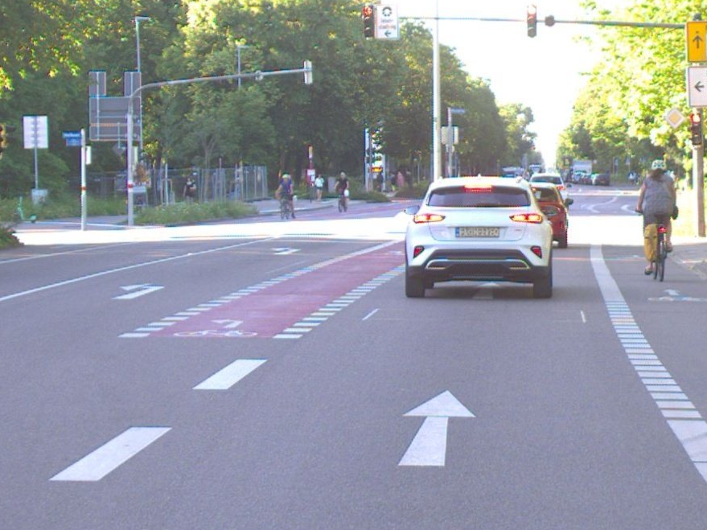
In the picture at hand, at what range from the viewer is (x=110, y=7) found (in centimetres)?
6722

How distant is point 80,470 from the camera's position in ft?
48.1

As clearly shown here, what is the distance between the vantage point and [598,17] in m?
69.5

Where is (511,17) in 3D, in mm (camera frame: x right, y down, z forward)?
(4017, -6251, 69954)

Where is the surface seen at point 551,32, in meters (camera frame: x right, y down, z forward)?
(5.01, -5.83, 69.51)

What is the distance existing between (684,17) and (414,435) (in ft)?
182

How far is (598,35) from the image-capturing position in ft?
241

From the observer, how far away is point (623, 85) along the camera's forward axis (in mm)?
73058

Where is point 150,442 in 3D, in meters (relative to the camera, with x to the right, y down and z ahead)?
(-1.18, 1.03, 16.13)

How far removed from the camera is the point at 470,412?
59.7ft

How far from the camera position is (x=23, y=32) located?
6092 cm

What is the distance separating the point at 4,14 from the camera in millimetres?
61046

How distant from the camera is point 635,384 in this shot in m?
21.0
